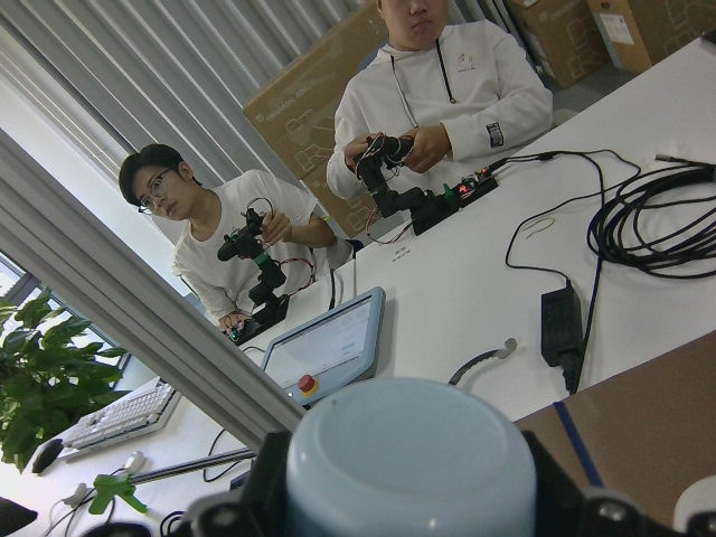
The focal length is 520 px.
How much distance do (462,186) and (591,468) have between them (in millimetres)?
723

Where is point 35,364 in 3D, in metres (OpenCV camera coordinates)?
(-1.669, 0.503, 2.612)

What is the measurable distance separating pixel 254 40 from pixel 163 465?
8.441 ft

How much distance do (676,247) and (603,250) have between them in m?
0.095

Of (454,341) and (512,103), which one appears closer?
(454,341)

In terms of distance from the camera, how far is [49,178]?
39.0cm

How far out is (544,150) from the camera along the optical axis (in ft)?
3.391

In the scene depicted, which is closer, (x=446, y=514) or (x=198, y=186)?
(x=446, y=514)

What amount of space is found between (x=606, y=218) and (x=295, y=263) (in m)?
0.862

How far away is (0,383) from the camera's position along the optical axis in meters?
2.514

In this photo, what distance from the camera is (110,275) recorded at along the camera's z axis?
417 mm

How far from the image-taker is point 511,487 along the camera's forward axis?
0.108 meters

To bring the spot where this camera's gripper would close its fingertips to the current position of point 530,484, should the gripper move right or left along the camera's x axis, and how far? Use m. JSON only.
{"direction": "right", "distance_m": 0.025}

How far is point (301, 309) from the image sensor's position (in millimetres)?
1176

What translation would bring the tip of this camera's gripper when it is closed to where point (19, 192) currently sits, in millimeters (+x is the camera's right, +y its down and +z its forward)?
(-263, -113, 217)

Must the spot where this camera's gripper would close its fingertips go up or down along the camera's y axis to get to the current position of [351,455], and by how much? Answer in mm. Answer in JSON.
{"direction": "up", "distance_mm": 18}

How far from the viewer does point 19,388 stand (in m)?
2.544

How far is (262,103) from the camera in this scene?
2.657m

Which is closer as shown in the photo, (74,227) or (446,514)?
(446,514)

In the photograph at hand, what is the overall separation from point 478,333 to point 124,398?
1025 mm

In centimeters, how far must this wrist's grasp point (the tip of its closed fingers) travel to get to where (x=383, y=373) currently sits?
69.8

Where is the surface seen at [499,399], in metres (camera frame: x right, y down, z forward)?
(0.174, 0.174, 0.668)

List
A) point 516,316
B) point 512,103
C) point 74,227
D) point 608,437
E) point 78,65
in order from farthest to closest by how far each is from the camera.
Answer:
1. point 78,65
2. point 512,103
3. point 516,316
4. point 608,437
5. point 74,227

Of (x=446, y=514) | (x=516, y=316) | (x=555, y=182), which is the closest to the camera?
(x=446, y=514)

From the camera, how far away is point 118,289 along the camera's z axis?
41.9 centimetres

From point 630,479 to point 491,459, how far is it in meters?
0.400

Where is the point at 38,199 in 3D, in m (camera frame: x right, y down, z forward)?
(-0.241, -0.048, 0.381)
